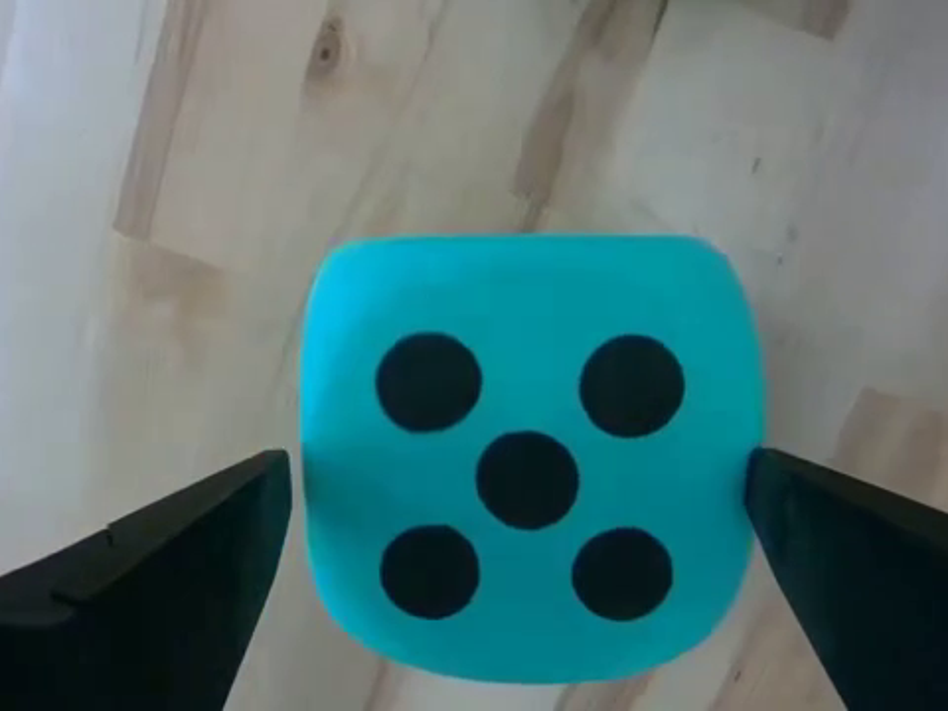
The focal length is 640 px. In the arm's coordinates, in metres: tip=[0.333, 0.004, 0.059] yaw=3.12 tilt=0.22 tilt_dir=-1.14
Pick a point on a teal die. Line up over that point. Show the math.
Teal die: at (528, 484)
Going straight down, the gripper lands at: (522, 472)
Offset right in the image ≈ 0.001 m
Offset up in the image ≈ 0.000 m
Image right, in the arm's axes = (cos(yaw), sin(yaw)) = (cos(3.12), sin(3.12)) = (-1.000, 0.022)
Image up, in the arm's axes = (-sin(yaw), cos(yaw)) = (-0.022, -1.000)
Move = offset right × image right + offset up × image up = 0.001 × (-1.000, 0.022) + 0.000 × (-0.022, -1.000) = (-0.001, 0.000) m
New position = tip + move = (0.333, 0.004) + (-0.001, 0.000) = (0.332, 0.004) m
Length of the move = √((-0.001)² + 0.000²) = 0.001 m
Lined up already (within 0.02 m)? 0.001 < 0.02, so yes
